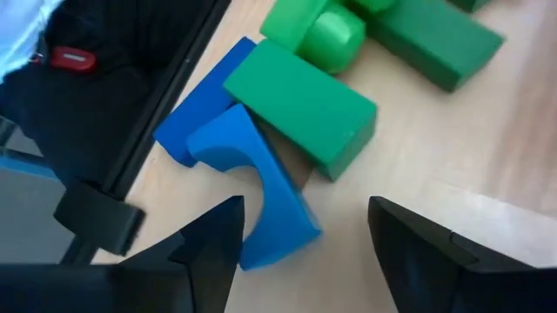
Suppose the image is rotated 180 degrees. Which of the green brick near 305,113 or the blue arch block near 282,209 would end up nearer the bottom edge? The green brick
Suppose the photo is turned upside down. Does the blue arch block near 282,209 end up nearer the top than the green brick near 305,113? Yes
